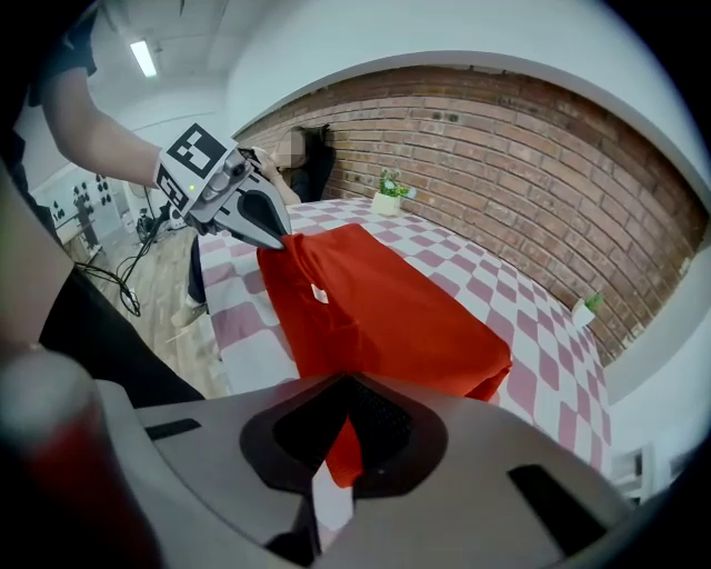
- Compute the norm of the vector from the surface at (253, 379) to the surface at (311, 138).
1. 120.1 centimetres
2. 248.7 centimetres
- 1
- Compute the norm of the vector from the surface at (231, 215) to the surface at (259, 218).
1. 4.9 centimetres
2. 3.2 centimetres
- 1
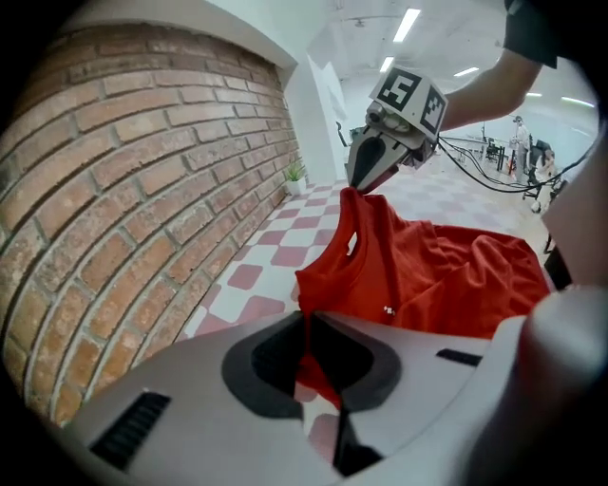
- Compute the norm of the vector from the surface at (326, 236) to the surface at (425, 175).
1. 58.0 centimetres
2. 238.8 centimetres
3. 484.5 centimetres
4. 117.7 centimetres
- 1
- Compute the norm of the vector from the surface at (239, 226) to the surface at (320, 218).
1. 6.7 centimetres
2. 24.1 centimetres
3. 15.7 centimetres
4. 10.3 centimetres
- 2
